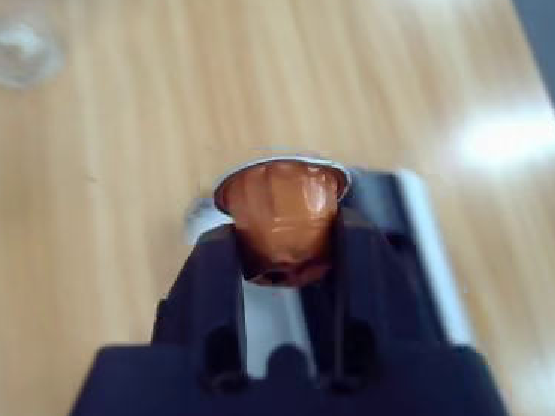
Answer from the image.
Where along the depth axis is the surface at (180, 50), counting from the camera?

~422 mm

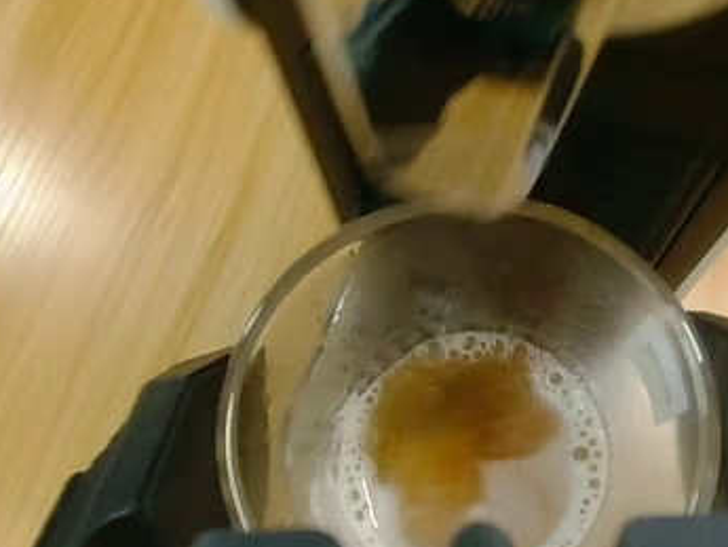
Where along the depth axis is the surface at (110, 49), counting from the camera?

~267 mm

